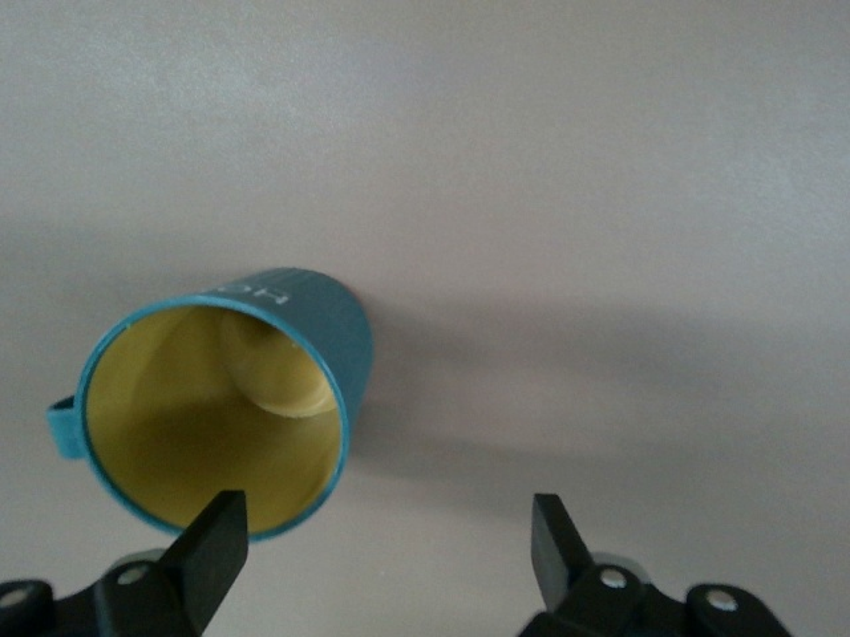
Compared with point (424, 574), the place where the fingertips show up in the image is higher.
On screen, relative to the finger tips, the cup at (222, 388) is higher.
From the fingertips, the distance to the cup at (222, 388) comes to 12.2 centimeters.
